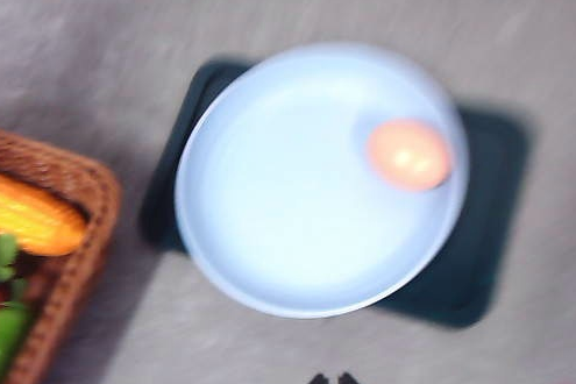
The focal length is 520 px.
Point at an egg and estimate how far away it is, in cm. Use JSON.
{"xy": [407, 153], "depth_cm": 34.2}
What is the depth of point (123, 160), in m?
0.421
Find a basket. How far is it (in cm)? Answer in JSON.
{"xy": [73, 177], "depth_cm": 36.1}
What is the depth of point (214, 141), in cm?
39.0
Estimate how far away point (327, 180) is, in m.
0.387
